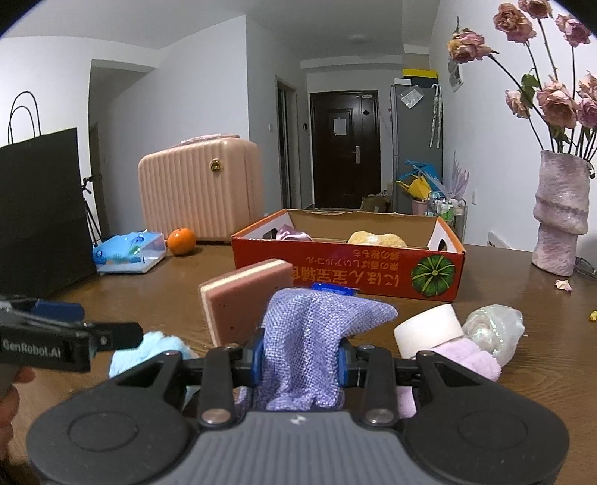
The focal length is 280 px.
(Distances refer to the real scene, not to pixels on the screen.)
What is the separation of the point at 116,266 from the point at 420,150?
2.94 m

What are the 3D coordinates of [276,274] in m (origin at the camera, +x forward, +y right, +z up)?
(0.282, -0.023, -0.005)

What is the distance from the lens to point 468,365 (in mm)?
164

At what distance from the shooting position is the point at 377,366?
84 mm

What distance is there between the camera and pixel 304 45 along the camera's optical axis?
3097 millimetres

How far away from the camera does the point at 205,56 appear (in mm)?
2320

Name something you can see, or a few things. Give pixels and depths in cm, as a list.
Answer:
- red cardboard box (347, 269): 35.8 cm
- lilac coarse-woven cloth (310, 336): 12.0 cm
- pink-and-cream sponge block (246, 299): 26.5 cm
- dark door (345, 157): 445.9 cm

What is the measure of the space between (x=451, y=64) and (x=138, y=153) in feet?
12.20

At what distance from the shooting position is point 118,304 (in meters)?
0.36

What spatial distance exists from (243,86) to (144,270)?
2705 millimetres

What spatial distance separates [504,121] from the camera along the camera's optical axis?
923 mm

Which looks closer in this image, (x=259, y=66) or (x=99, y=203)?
(x=259, y=66)

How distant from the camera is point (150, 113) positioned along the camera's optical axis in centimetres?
277.7

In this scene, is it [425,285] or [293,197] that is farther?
[293,197]

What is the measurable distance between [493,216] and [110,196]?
4666mm

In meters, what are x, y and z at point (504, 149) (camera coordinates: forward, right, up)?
(0.987, 1.000, 0.584)

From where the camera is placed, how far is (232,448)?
45 millimetres

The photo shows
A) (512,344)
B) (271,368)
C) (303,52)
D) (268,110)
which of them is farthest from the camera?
(303,52)
